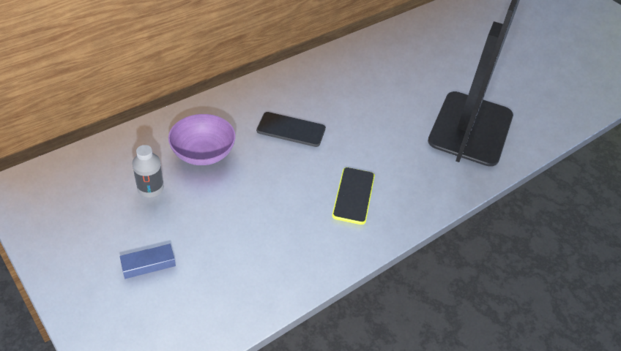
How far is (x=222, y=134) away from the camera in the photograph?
144.2cm

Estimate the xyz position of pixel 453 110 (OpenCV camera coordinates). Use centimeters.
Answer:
(35.3, -16.2, 156.7)

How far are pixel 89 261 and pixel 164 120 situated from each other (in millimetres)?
409

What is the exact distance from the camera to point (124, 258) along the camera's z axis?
1.194 m

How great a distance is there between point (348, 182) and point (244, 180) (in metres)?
0.224

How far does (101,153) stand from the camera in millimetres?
1401

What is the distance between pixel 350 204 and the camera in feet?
4.403

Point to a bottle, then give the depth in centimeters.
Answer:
(148, 172), 127.2 centimeters

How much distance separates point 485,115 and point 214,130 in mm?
662

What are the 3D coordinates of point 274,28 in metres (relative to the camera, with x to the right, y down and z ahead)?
(-0.100, -0.408, 1.759)

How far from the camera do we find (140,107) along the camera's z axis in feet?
5.397

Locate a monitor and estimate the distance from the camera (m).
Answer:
(489, 114), 1.565 m

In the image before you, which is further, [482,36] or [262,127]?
[482,36]

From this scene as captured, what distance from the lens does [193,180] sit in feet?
4.483

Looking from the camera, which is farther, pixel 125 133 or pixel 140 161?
pixel 125 133

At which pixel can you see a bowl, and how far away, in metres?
(201,139), 1.446 metres

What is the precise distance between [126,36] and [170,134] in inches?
10.95

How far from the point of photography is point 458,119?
154.4cm

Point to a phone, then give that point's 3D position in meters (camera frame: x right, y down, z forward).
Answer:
(354, 196), at (0.093, 0.045, 1.358)

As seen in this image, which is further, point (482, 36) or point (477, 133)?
point (482, 36)

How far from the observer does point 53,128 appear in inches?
59.89
